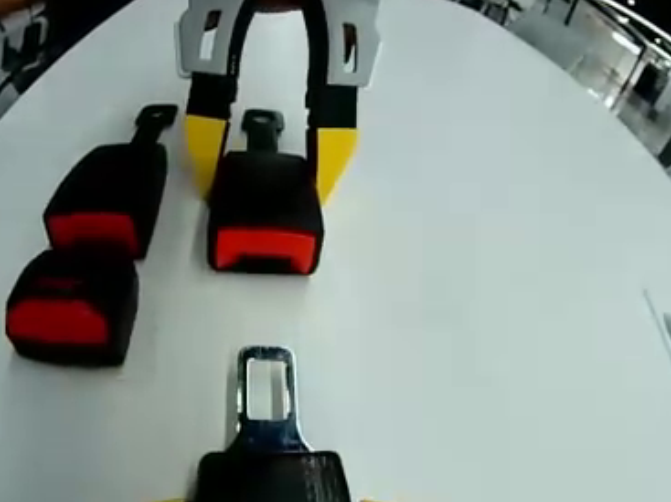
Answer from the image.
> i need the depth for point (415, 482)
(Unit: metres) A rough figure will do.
Point (415, 482) sits about 0.14 m away.
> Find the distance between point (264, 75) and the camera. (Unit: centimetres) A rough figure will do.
Close to 34 cm.
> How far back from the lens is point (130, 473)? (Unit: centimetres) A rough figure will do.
11 cm from the camera.
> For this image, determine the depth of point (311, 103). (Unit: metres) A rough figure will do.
It's roughly 0.20 m from the lens.
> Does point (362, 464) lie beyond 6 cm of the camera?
yes
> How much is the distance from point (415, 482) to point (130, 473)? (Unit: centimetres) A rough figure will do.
11 cm
